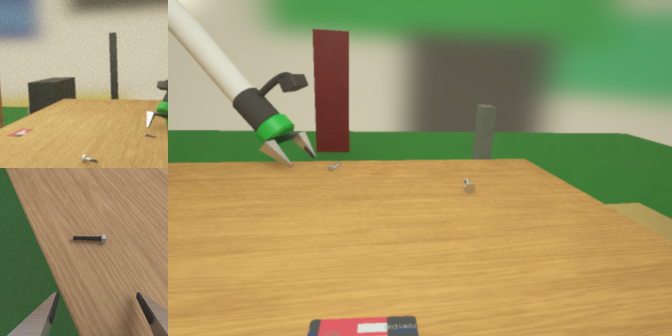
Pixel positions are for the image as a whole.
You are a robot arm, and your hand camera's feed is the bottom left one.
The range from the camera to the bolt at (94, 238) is 15.1 cm.
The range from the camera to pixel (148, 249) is 15.3 cm.
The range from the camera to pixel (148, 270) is 14.3 cm.
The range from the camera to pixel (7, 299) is 91.9 cm.
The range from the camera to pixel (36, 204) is 17.9 cm.
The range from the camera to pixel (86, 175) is 20.4 cm.
